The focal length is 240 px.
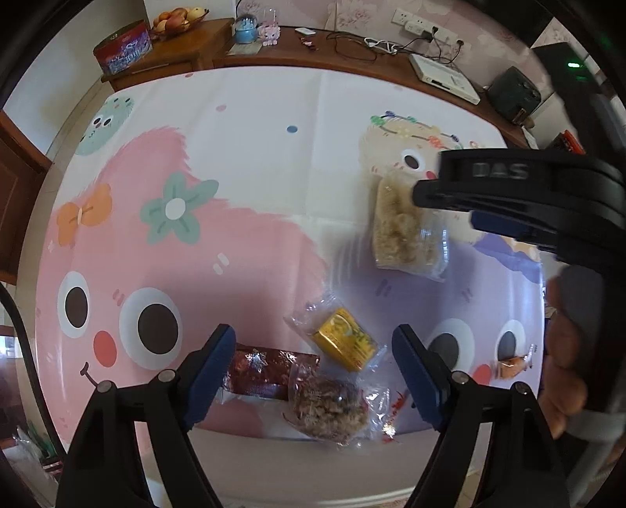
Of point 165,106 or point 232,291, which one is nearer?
point 232,291

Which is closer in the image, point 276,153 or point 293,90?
point 276,153

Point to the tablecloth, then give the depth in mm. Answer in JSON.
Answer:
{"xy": [234, 195], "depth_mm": 191}

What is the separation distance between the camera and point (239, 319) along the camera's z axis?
0.558ft

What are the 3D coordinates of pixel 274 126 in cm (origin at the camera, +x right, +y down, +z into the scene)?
(-3.7, -14.0, 21.1)

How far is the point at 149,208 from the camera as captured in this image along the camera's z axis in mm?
180

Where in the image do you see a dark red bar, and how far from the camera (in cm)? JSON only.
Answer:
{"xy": [266, 372], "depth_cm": 14.7}

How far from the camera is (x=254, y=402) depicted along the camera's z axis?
0.157 metres

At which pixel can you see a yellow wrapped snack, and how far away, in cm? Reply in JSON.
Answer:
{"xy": [346, 344], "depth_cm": 15.4}

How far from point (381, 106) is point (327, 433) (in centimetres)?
33.0

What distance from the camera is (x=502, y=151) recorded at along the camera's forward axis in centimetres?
6.4

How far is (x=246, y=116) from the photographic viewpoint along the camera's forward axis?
0.211m

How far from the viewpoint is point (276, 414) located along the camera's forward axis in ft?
0.515

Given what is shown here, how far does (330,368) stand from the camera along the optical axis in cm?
16.7

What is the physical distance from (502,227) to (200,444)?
0.292m

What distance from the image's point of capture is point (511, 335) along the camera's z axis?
0.633 ft

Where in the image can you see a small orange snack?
[514, 363]

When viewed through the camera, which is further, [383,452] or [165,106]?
[165,106]

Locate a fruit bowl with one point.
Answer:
(176, 19)

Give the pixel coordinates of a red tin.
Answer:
(123, 47)

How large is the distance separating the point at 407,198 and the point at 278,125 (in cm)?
14.4

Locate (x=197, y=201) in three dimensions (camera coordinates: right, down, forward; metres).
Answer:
(-0.098, -0.055, 0.186)

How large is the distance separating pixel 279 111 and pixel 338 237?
0.153m
